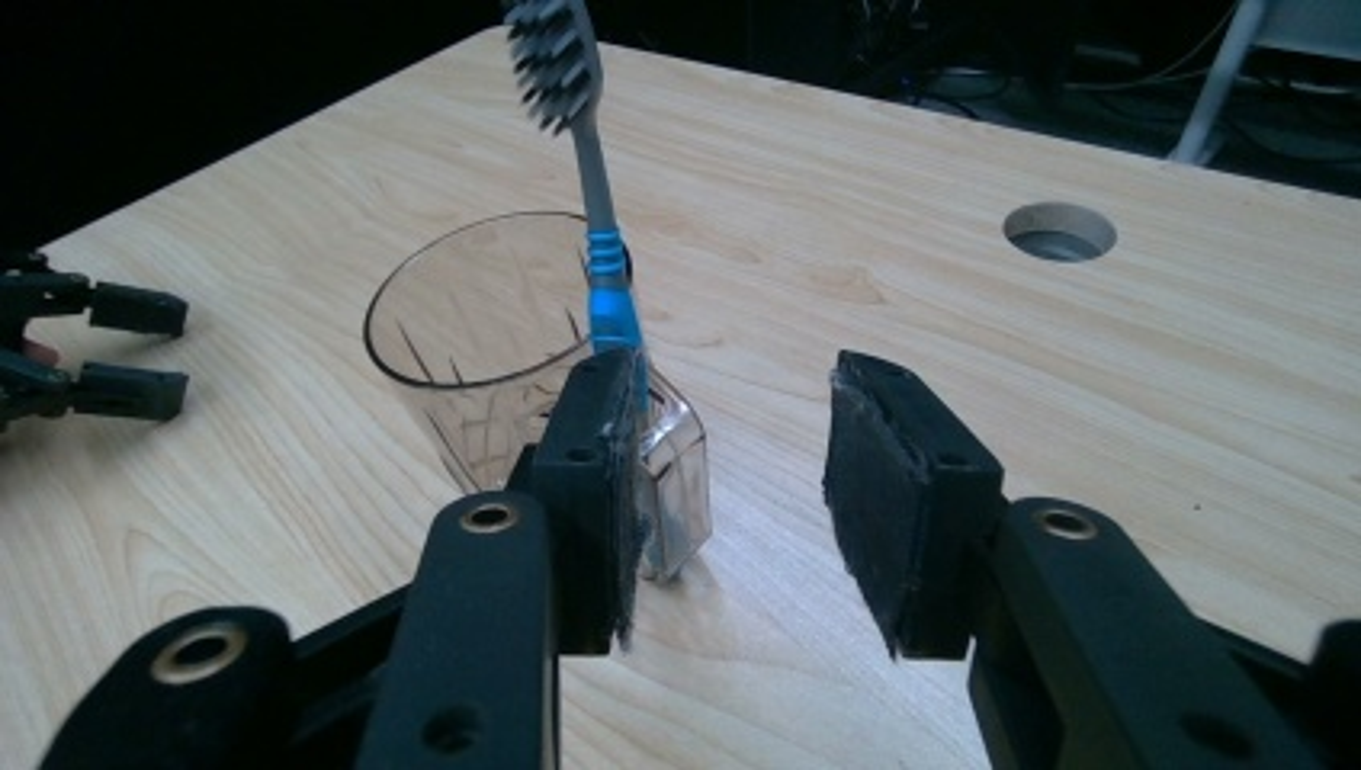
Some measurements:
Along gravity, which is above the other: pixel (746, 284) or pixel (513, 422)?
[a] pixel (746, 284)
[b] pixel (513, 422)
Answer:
b
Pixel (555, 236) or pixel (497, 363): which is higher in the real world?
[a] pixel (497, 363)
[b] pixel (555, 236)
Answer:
b
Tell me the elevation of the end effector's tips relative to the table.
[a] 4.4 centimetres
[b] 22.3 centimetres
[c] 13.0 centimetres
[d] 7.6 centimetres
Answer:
c
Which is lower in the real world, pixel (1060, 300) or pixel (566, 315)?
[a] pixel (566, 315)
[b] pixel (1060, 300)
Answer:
b
